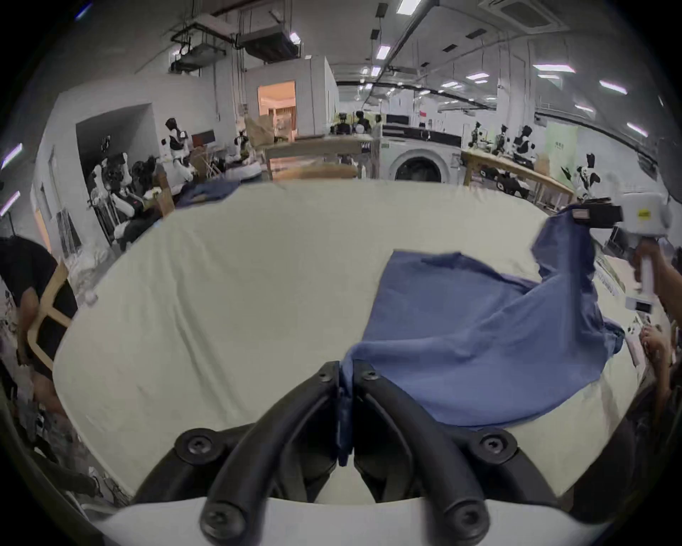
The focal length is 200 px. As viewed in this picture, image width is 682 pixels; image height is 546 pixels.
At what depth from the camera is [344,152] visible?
1311mm

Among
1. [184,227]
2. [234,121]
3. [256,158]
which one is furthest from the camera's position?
[234,121]

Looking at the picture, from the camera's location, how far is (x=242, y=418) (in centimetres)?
17.1

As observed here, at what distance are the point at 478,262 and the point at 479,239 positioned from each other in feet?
0.530

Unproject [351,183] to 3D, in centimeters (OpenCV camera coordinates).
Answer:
(4.5, -39.1, 82.4)

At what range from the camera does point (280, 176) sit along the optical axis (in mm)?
1578

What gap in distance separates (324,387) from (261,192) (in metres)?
0.856

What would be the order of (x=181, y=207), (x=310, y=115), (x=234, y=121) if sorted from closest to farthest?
(x=181, y=207) → (x=234, y=121) → (x=310, y=115)

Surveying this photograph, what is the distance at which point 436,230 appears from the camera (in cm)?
48.5

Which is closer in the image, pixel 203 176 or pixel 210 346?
pixel 210 346

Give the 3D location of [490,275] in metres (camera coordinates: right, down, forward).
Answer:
(0.290, 0.003, 0.324)

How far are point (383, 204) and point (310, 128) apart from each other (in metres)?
5.874

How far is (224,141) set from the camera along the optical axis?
4.215m

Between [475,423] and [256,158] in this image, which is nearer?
[475,423]

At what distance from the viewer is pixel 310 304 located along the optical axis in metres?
0.303

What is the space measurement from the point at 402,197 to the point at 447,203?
0.562 feet

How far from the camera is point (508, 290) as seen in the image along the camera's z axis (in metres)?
0.294

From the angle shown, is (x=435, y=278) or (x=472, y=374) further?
(x=435, y=278)

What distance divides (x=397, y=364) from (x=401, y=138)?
4.412ft

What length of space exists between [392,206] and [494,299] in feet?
1.390

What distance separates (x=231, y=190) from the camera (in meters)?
0.777

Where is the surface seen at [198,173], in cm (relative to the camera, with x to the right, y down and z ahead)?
(-246.8, -172.6, 264.5)

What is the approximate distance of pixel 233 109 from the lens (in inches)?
146.51
